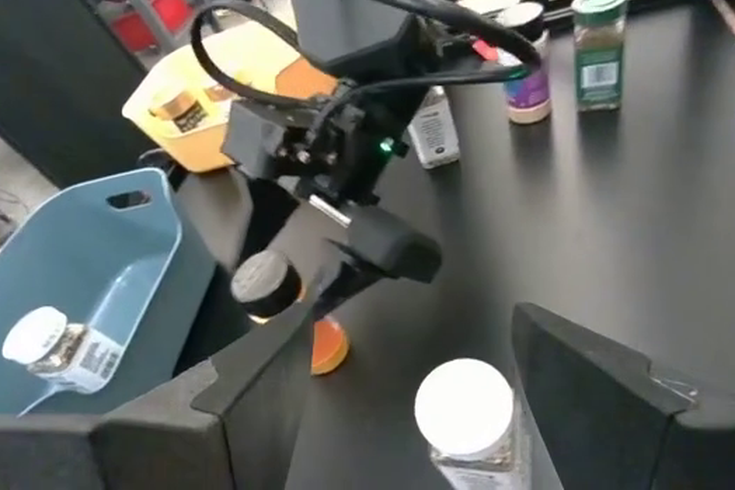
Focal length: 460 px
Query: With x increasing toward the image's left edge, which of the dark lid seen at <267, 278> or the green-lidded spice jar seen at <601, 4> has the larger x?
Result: the dark lid
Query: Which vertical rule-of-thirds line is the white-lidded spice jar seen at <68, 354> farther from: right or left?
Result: right
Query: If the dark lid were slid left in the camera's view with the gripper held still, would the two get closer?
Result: no
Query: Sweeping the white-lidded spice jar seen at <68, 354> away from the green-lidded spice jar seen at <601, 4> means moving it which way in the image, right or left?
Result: left
